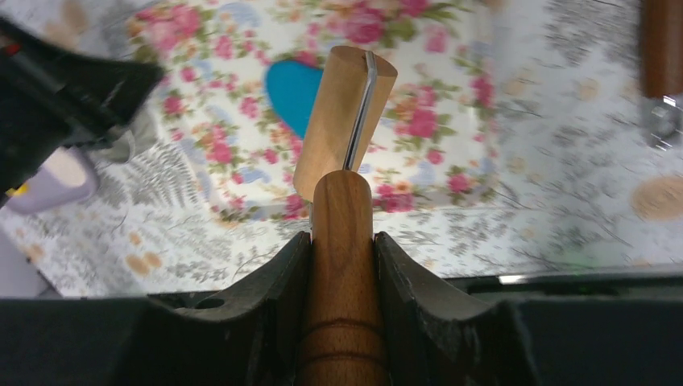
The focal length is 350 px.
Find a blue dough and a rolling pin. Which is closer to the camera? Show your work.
Blue dough: at (292, 78), depth ≈ 29.2 cm
Rolling pin: at (342, 349), depth ≈ 9.6 cm
Depths: 9.6 < 29.2
Closer to the camera: rolling pin
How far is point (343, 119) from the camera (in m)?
0.185
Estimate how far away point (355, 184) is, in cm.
14.4
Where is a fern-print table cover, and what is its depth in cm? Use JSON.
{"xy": [136, 241], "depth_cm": 48.4}
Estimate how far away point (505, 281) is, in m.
0.336
